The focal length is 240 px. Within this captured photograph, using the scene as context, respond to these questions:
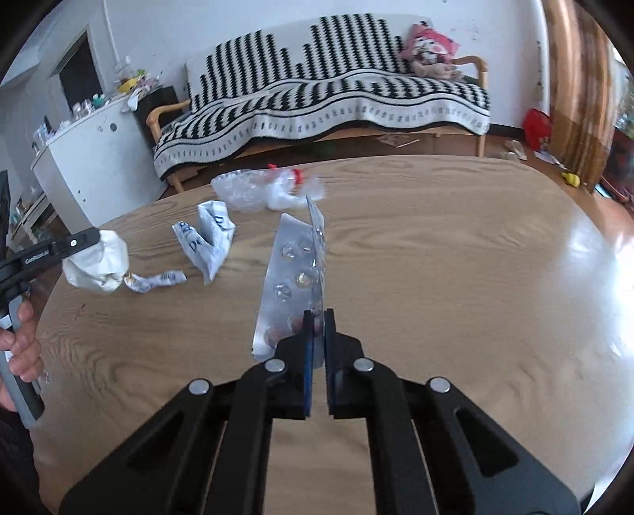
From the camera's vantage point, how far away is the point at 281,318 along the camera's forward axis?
0.413 feet

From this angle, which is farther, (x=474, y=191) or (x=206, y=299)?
(x=474, y=191)

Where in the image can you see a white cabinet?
[91,159]

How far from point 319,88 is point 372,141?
714 mm

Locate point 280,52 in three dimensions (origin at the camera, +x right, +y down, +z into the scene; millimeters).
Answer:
(-222, -1208, 1020)

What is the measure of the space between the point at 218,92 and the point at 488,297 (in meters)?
1.627

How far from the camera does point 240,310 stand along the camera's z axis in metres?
0.220

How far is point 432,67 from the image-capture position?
0.836 metres

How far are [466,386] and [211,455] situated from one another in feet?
0.553

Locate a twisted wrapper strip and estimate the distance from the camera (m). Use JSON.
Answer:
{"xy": [157, 280], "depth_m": 0.255}

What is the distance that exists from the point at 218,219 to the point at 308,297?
189 millimetres

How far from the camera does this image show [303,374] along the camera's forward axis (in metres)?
0.076

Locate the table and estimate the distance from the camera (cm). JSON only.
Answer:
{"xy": [476, 277], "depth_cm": 19.6}

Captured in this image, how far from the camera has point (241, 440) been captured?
0.046m

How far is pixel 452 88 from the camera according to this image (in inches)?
28.17

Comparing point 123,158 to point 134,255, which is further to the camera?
point 123,158

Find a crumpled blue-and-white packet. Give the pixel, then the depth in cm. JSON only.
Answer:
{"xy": [212, 242], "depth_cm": 24.4}

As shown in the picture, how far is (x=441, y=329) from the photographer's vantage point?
0.566 feet

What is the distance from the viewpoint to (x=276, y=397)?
67 mm

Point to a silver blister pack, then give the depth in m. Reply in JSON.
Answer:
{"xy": [291, 273], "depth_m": 0.141}

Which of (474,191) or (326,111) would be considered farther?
(326,111)

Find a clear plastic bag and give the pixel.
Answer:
[258, 190]

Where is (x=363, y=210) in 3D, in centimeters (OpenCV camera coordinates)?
(5.4, -5.9, 28.6)
